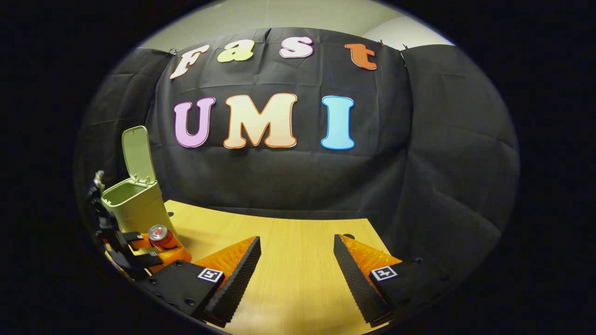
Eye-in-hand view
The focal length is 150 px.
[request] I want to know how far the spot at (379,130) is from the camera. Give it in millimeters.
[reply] 608 mm
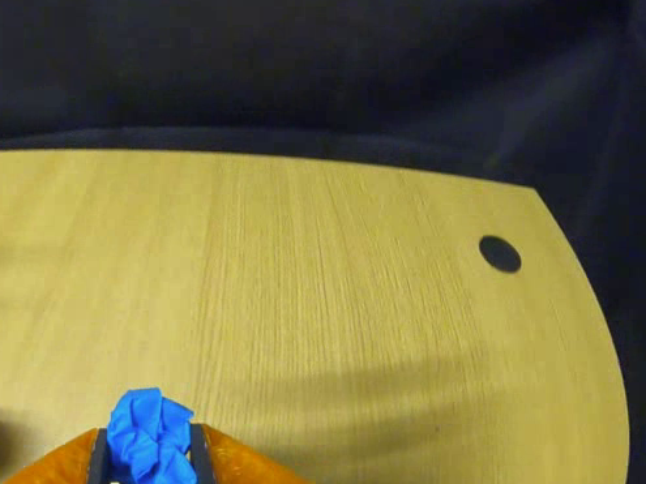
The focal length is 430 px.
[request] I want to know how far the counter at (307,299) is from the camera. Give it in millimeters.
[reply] 320 mm
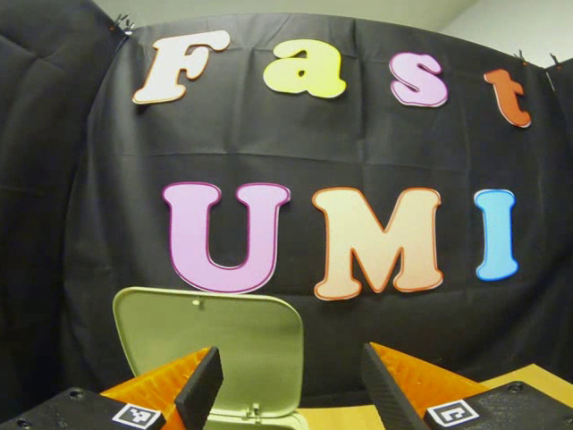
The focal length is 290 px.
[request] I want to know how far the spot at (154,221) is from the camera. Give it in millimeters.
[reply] 620 mm
